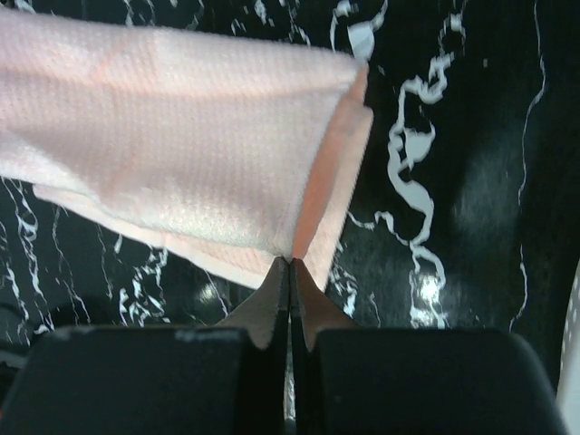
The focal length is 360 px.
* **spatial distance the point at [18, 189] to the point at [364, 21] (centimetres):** 31
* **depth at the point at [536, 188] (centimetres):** 17
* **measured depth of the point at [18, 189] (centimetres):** 31
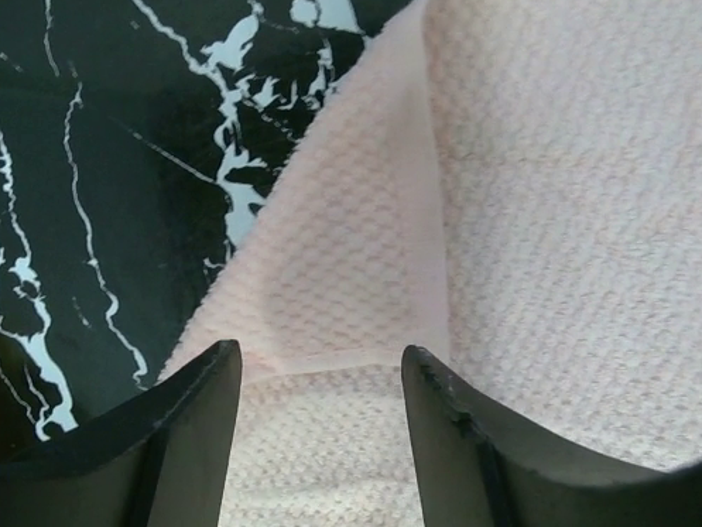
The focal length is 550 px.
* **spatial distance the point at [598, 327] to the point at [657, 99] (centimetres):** 6
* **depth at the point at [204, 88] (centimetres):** 17
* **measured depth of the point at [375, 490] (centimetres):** 19
